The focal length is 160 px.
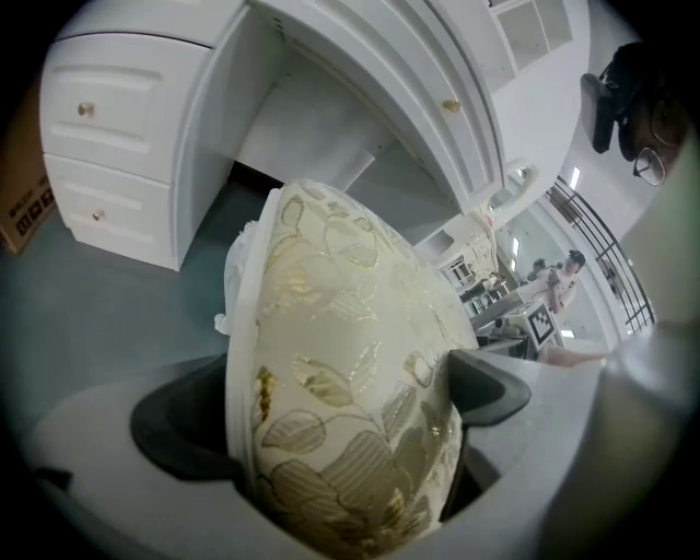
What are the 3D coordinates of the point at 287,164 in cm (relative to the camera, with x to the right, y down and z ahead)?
(-23.7, -42.9, 53.5)

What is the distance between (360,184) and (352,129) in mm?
225

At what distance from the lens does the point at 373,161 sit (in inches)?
22.38

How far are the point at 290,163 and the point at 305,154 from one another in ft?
0.221

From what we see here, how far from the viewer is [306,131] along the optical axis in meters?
0.446

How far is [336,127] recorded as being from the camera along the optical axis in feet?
1.458

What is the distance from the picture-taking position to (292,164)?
53.8cm

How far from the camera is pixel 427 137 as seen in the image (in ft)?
0.879

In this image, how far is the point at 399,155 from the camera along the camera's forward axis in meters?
0.545

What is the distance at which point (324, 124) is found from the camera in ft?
1.412

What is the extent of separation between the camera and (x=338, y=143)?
19.56 inches

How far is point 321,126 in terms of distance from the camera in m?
0.436

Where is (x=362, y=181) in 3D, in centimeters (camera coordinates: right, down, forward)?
(5.4, -40.6, 63.5)

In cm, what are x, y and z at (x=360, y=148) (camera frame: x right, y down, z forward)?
(4.0, -47.7, 51.8)
